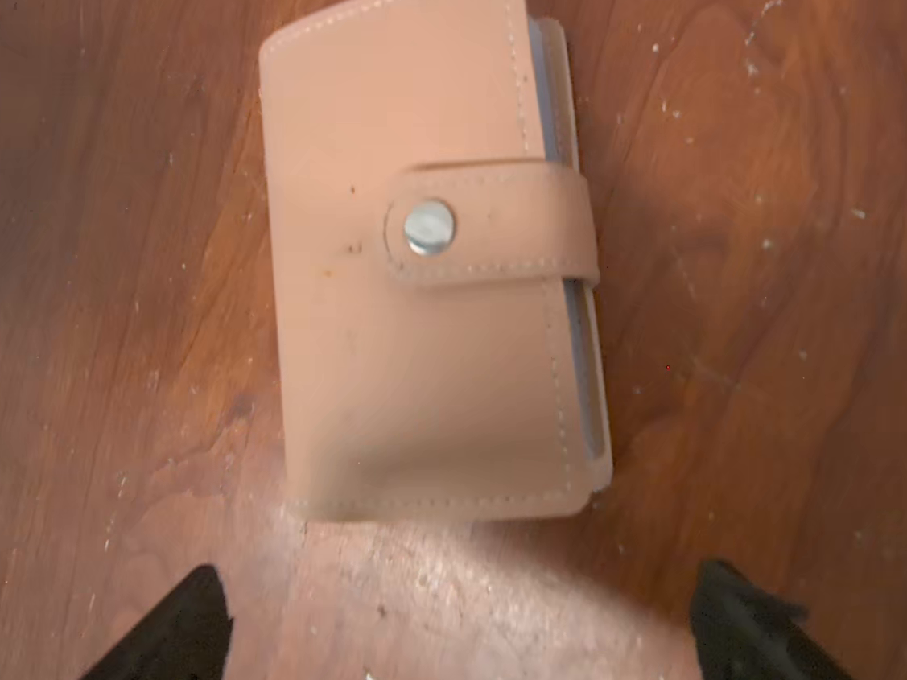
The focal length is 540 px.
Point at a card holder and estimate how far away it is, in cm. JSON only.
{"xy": [434, 241], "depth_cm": 10.3}
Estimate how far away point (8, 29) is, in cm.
20.2
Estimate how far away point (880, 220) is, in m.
0.108
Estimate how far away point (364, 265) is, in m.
0.113
